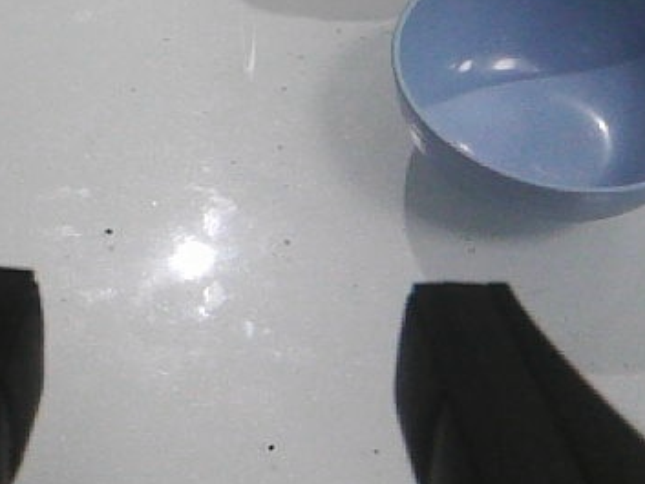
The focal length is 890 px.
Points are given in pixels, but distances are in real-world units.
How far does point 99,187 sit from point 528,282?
0.625 feet

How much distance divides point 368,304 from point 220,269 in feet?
0.207

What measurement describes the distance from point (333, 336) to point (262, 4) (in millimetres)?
198

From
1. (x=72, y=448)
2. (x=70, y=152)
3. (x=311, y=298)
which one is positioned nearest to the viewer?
(x=72, y=448)

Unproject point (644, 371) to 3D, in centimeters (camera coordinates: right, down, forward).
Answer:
(12.1, 4.8, 36.8)

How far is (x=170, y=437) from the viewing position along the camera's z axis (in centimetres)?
34.2

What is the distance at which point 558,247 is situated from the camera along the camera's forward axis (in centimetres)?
39.8

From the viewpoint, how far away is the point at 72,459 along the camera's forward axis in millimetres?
336

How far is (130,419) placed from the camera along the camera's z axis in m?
0.345

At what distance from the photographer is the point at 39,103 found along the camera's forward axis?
42.7cm

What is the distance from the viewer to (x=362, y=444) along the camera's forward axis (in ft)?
1.135

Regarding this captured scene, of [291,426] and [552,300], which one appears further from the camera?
[552,300]

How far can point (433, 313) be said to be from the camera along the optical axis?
107 millimetres

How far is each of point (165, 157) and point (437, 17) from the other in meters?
0.142

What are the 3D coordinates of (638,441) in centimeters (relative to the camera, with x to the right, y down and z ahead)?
(2.8, 1.7, 8.7)

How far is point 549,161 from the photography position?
1.377ft

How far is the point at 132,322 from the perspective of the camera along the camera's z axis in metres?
0.366

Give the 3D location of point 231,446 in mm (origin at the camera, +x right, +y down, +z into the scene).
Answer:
(-34, 75, 342)

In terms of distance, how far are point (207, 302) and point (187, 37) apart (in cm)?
15.7

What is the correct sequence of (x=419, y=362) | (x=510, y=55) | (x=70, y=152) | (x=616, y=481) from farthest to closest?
(x=510, y=55) → (x=70, y=152) → (x=419, y=362) → (x=616, y=481)

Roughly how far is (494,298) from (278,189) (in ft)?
0.986

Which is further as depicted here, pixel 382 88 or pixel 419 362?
pixel 382 88

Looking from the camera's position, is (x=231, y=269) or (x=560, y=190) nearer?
(x=560, y=190)
